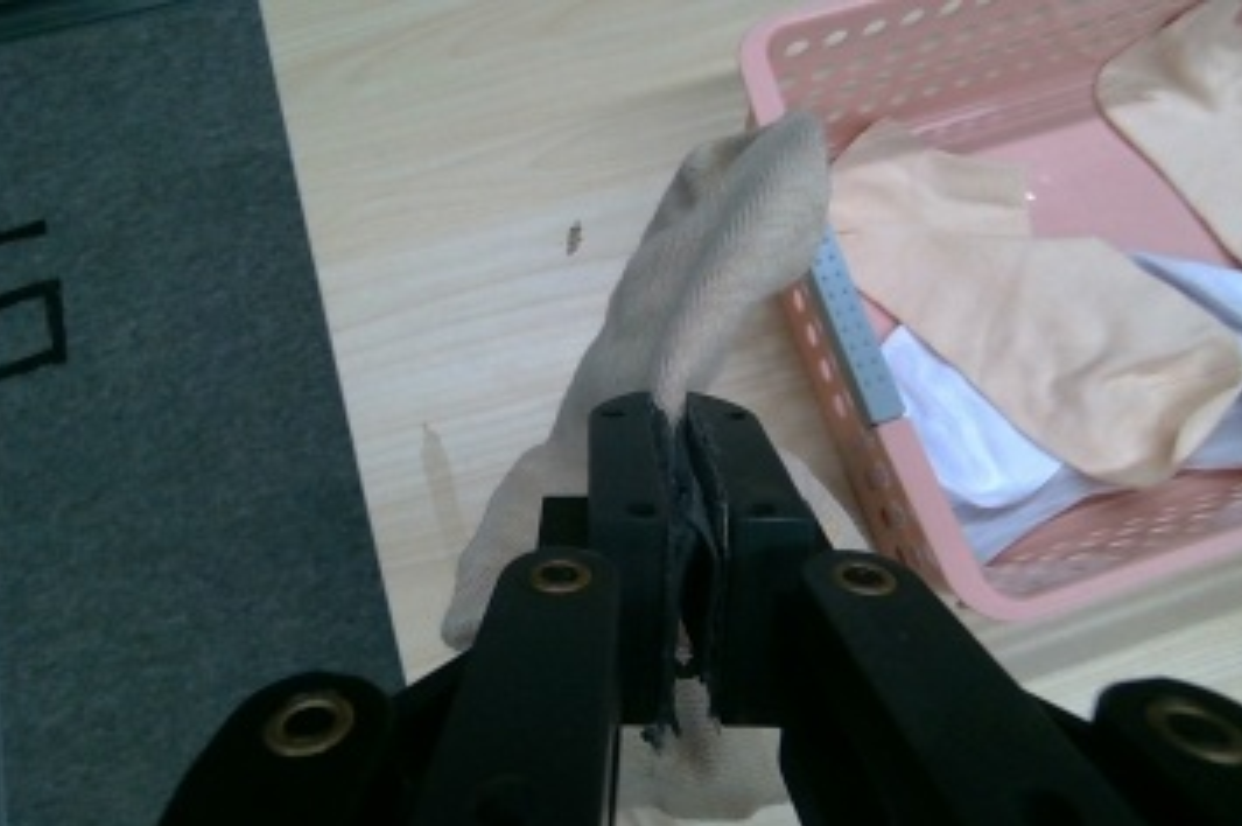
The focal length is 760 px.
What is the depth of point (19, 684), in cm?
87.6
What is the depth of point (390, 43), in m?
0.354
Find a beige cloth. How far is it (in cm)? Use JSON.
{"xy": [1103, 362], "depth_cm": 29.2}
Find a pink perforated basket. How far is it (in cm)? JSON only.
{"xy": [974, 68], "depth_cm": 31.8}
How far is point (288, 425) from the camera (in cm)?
94.5
